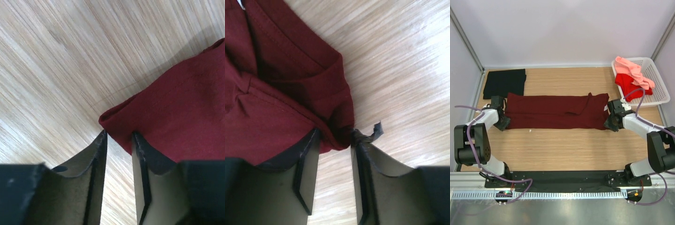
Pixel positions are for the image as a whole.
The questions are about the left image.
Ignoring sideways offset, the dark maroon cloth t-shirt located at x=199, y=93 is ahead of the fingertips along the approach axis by seventeen millimetres.
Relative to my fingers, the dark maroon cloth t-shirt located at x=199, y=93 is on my right.
